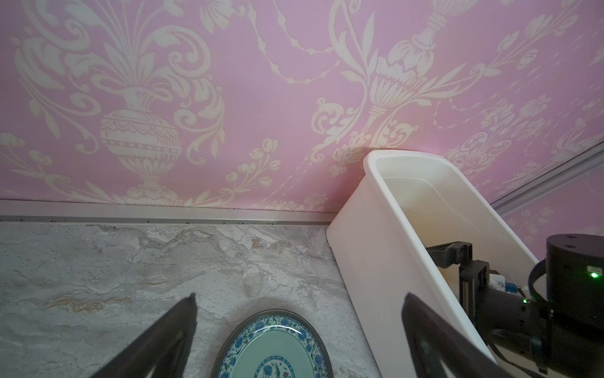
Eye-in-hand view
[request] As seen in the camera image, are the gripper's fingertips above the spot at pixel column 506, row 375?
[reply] Yes
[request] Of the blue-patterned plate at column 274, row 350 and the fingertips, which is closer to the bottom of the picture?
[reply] The blue-patterned plate at column 274, row 350
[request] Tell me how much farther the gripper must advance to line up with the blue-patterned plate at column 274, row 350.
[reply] Approx. 9.5 centimetres
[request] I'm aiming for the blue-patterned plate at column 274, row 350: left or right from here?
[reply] Left
